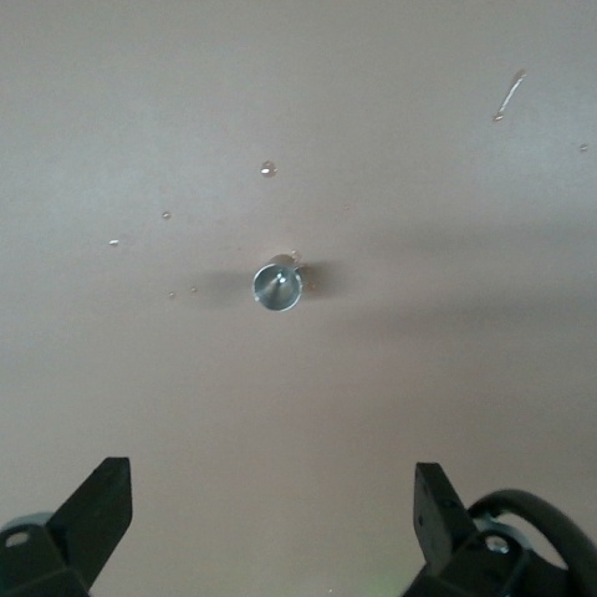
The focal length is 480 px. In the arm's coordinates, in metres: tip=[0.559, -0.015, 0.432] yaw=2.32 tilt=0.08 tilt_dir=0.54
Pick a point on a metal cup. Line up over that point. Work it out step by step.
Metal cup: pixel (276, 285)
Going straight down, the gripper lands at: (301, 295)
Offset right in the picture ≈ -0.022 m
Offset up in the picture ≈ 0.026 m
Picture right, in the arm's axes = (cos(yaw), sin(yaw)) = (cos(2.32), sin(2.32)) = (-0.681, 0.732)
Picture up, in the arm's axes = (-sin(yaw), cos(yaw)) = (-0.732, -0.681)
Move = offset right × picture right + offset up × picture up = -0.022 × (-0.681, 0.732) + 0.026 × (-0.732, -0.681) = (-0.004, -0.034) m
Target = tip + move = (0.559, -0.015) + (-0.004, -0.034) = (0.555, -0.049) m
Distance to move = √((-0.004)² + (-0.034)²) = 0.034 m
Lined up already (within 0.02 m)? 0.034 ≥ 0.02, so no
